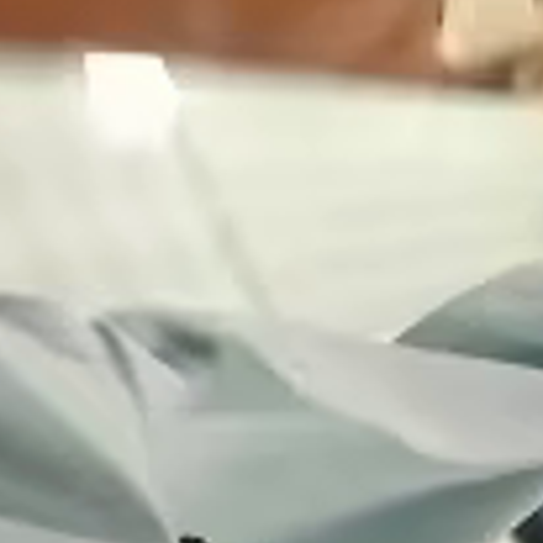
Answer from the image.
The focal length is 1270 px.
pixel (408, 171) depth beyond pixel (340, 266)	26 cm.
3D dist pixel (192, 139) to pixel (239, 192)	6 cm.
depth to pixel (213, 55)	120 cm.
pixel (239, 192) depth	109 cm.
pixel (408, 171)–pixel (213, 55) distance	32 cm.
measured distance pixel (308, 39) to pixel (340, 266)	35 cm.
